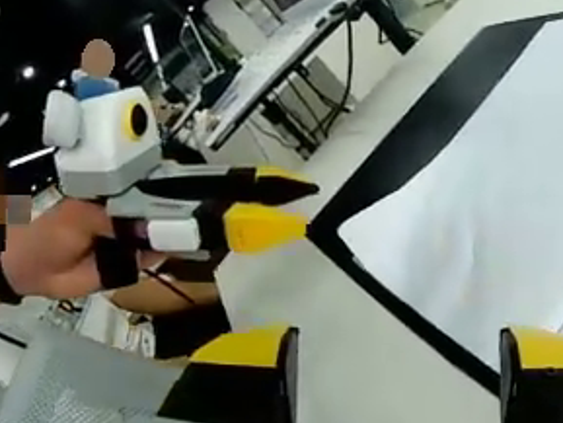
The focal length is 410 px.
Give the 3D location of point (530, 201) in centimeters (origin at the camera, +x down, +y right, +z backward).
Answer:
(-0.3, 13.7, -19.9)

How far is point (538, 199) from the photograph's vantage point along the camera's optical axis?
194mm

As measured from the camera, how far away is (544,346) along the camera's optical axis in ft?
0.27

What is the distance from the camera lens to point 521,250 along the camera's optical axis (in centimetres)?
18.4

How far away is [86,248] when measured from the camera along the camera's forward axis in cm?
27.8

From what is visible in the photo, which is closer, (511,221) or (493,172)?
(511,221)

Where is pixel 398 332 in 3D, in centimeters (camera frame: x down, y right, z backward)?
(7.2, 6.5, -22.7)

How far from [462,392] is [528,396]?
11.5cm

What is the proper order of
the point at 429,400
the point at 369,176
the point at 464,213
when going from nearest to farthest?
the point at 429,400, the point at 464,213, the point at 369,176

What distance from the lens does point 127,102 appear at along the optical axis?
263 millimetres

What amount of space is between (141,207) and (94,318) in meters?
0.76

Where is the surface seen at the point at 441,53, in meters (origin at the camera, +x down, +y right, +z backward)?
(-0.196, 0.193, -0.455)

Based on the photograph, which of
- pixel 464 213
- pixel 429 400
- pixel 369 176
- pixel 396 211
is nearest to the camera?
pixel 429 400

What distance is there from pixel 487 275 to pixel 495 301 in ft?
0.06

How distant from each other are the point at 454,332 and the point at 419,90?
316 millimetres

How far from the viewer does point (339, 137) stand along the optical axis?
20.23 inches

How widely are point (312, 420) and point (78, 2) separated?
5.636 ft

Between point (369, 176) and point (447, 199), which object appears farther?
point (369, 176)

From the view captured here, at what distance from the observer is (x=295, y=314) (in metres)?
0.33

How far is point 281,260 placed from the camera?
409mm

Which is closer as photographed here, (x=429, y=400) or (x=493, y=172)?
(x=429, y=400)

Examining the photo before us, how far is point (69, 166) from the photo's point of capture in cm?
25.5

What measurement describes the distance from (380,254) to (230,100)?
14.77 inches
